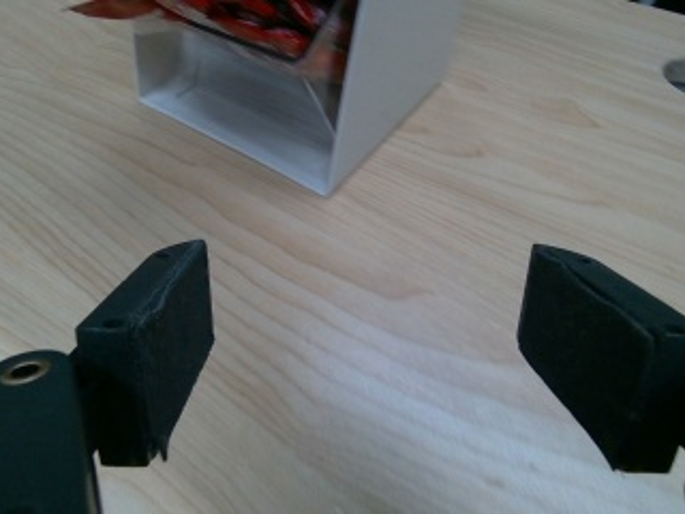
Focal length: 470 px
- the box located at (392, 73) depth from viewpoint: 0.220 meters.
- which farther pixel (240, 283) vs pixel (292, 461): Pixel (240, 283).
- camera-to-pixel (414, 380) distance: 0.174 meters.
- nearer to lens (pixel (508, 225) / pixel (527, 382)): Pixel (527, 382).
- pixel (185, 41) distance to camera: 0.266 meters.
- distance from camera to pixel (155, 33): 0.253 meters.
